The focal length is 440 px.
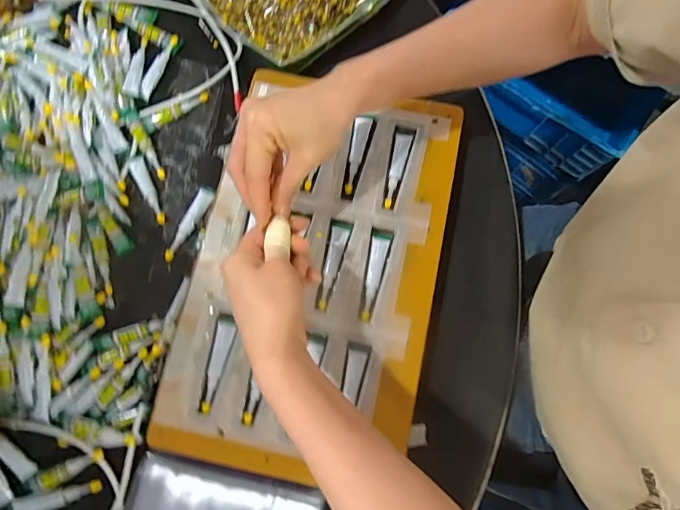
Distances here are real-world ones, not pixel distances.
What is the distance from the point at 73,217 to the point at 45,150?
81 mm

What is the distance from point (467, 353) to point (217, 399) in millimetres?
241

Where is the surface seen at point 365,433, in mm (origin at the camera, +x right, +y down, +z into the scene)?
(16, 115, 283)

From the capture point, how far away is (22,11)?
0.50 meters

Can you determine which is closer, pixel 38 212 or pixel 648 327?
pixel 648 327

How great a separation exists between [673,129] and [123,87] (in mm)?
505

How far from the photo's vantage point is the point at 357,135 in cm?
43.4

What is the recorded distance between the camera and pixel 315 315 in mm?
410

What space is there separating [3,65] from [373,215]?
45.3cm

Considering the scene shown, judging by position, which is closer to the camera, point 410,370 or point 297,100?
point 297,100

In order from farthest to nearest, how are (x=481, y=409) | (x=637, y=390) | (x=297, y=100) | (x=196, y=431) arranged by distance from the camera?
(x=481, y=409)
(x=196, y=431)
(x=297, y=100)
(x=637, y=390)

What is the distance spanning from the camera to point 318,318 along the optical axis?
1.342ft

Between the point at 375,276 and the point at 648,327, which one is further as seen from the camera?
the point at 375,276

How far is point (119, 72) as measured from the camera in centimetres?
47.6

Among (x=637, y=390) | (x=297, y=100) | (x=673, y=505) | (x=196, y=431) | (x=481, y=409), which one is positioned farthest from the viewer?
(x=481, y=409)

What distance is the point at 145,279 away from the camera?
45.0 cm

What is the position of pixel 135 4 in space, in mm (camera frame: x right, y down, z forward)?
(-243, -297, 509)

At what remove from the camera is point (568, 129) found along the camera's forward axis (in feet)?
2.32

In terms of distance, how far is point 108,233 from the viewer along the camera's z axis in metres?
0.45

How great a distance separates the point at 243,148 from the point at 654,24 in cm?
27.5

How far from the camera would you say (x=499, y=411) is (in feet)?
1.42

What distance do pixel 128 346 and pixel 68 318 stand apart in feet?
0.21

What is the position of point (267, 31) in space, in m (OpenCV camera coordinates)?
(-0.085, -0.262, 0.506)
